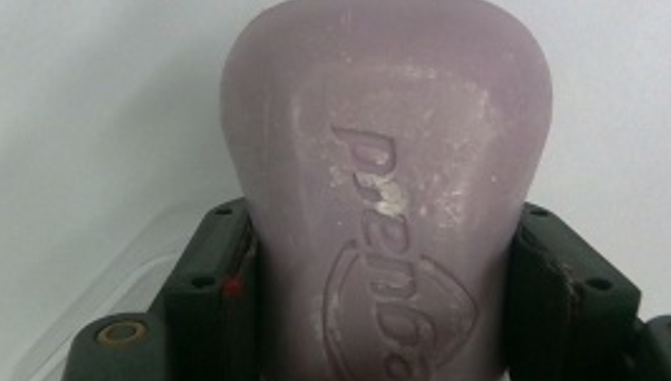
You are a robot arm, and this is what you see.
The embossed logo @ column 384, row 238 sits 78 millimeters from the camera.
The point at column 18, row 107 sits 147 millimeters from the camera.
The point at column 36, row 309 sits 152 millimeters from the camera.
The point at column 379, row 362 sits 78 millimeters from the camera.
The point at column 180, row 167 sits 150 millimeters from the camera.
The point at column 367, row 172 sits 78 millimeters from the camera.
